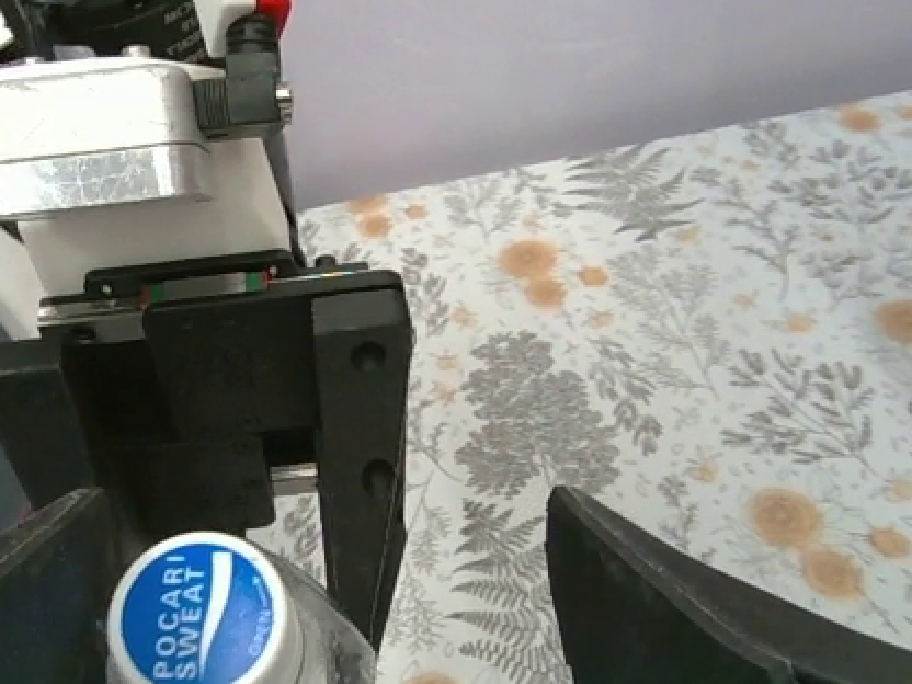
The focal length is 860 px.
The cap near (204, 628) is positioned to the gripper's left.
